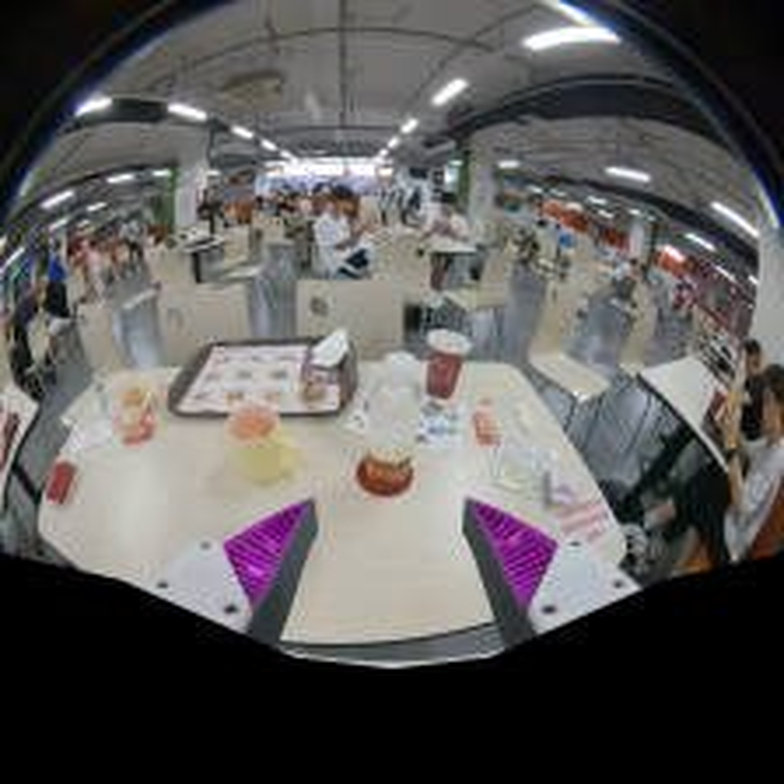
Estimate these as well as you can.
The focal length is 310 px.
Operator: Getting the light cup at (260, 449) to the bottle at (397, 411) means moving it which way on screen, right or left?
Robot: Right
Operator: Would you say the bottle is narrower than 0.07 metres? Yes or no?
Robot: Yes
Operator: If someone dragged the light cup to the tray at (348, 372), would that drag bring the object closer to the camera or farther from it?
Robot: Farther
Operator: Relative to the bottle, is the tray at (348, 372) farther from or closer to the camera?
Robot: Farther
